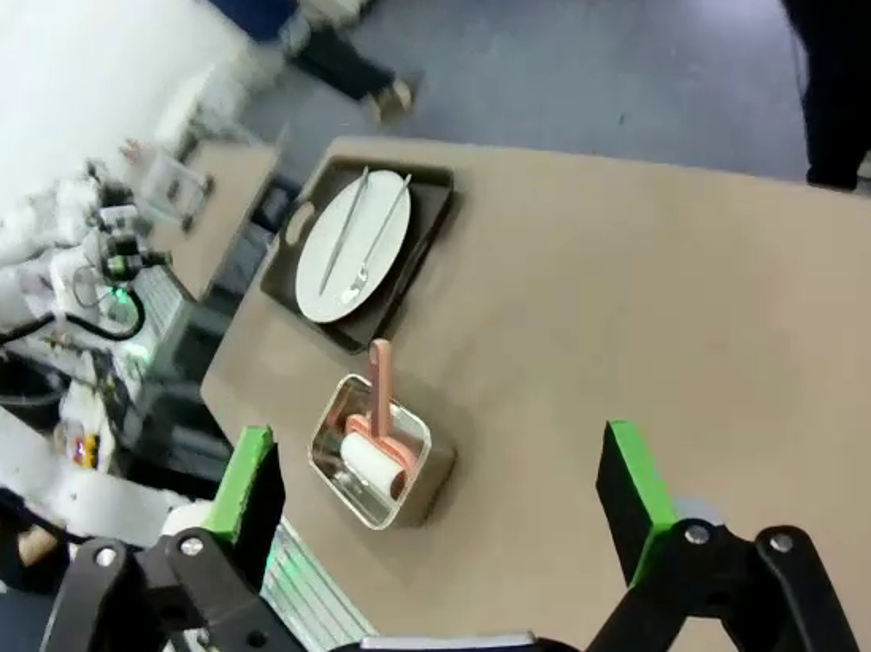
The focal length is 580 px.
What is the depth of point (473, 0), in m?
2.935
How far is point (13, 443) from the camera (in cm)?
69.0
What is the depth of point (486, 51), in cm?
261.8
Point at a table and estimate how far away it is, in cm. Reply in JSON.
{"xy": [659, 311], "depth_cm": 51.1}
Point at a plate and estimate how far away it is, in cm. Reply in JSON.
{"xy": [354, 243], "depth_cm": 87.9}
